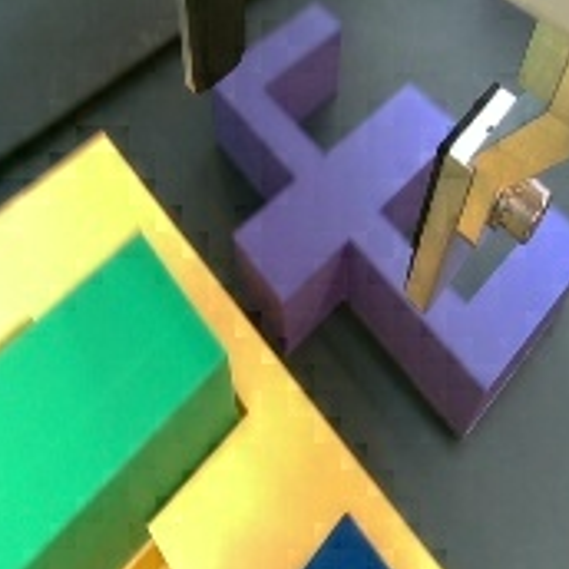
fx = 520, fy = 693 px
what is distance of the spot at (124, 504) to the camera 0.115 m
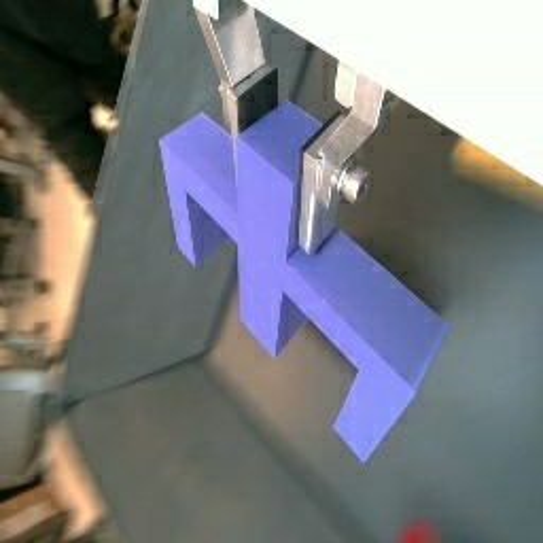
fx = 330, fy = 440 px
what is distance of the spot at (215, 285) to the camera 0.514 m
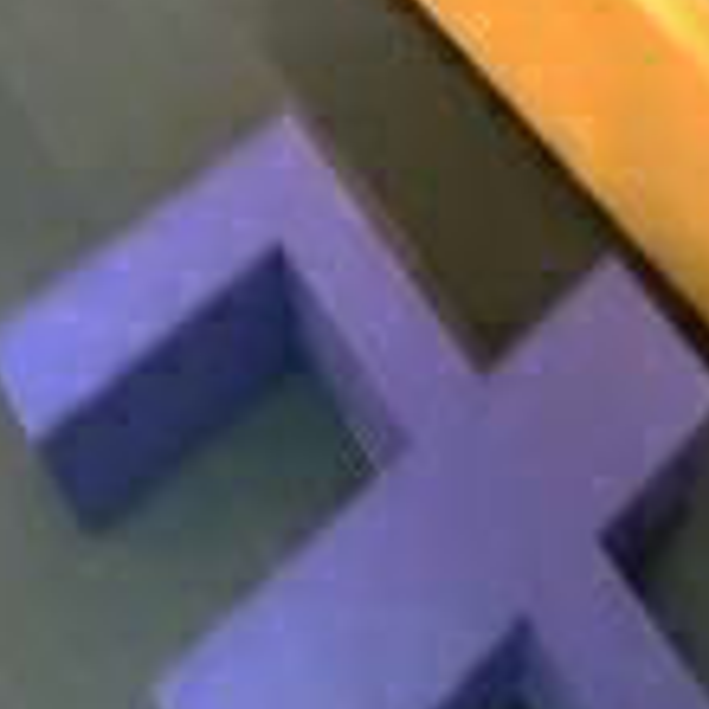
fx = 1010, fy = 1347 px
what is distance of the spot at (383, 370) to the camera 0.185 m
